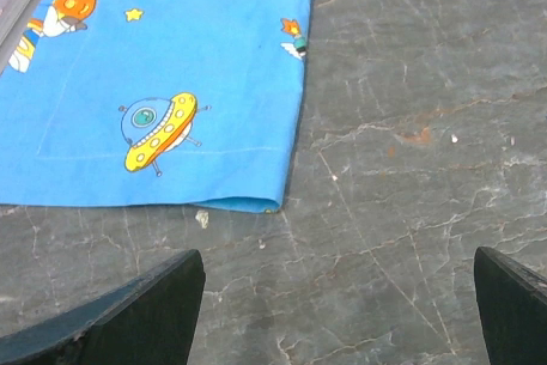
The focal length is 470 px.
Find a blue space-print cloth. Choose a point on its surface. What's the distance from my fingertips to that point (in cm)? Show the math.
Where the fingertips would meet: pixel (337, 259), depth: about 14.9 cm
Blue space-print cloth: pixel (150, 86), depth: about 27.1 cm
Forward = object depth - fingertip depth = 27.1 - 14.9 = 12.2 cm
Right of the fingertips: about -11.1 cm
Down from the fingertips: about -8.5 cm
Distance = sqrt(forward^2 + right^2 + down^2) = sqrt(12.2^2 + (-11.1)^2 + (-8.5)^2) = 18.6 cm
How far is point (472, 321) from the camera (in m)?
0.209
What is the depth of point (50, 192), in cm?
24.1
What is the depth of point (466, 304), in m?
0.213
